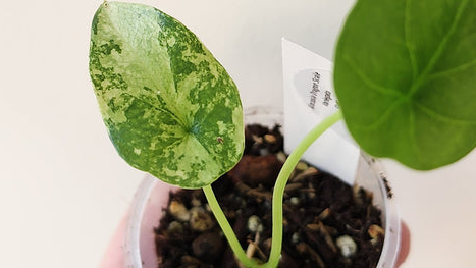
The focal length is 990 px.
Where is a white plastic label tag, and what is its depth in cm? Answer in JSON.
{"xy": [315, 111], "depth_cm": 26.0}
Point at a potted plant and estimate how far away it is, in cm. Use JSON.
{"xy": [274, 206], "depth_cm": 24.3}
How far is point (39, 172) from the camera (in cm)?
33.7
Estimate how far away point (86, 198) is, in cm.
34.0
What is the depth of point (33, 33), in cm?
29.8
